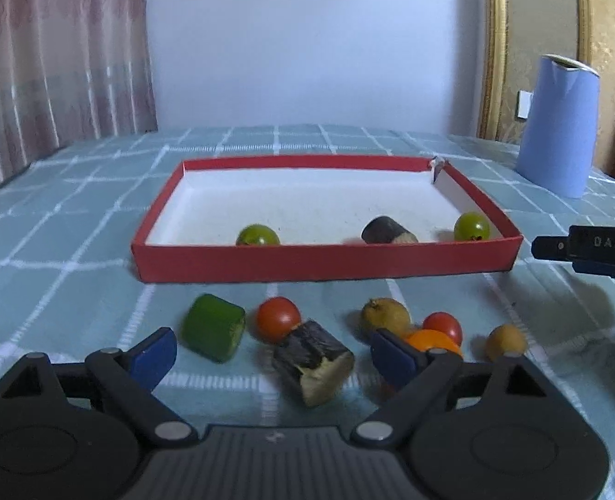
<question>Depth-wise, how much farther is the surface at (505, 43) than the surface at (409, 165)? [centimetres]</question>
<answer>37.3 centimetres</answer>
<question>Camera distance of the surface at (504, 113)? [centimetres]</question>
<answer>90.5 centimetres</answer>
<question>Which is further into the scene, the surface at (490, 82) or the surface at (326, 166)?</question>
<answer>The surface at (490, 82)</answer>
<question>So how far away from us is the surface at (34, 125) in this picture? [centimetres]</question>
<answer>71.8 centimetres</answer>
<question>Distance of the surface at (34, 125) relative to the surface at (504, 113)? [centimetres]</question>
<answer>143.6 centimetres</answer>
